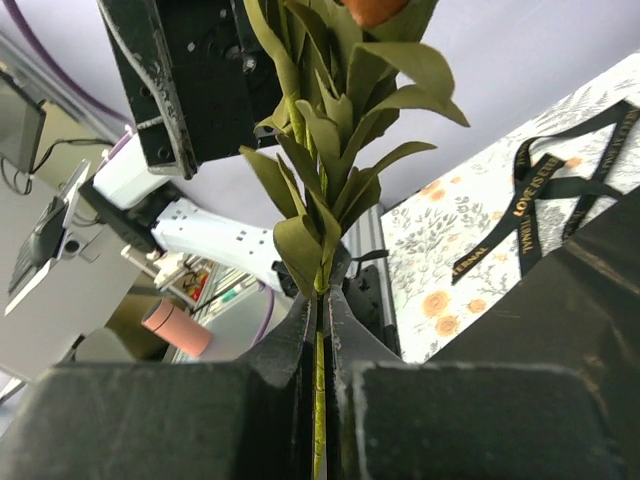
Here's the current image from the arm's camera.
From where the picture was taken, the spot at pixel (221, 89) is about 20.9 cm away.
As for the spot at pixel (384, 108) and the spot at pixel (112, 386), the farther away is the spot at pixel (384, 108).
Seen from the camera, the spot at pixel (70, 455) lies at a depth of 2.9 cm.
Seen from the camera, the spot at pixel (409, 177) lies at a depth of 74.2 cm.
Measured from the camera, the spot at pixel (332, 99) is 10.3 cm away.
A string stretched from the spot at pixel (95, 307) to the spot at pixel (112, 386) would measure 260.3 cm.
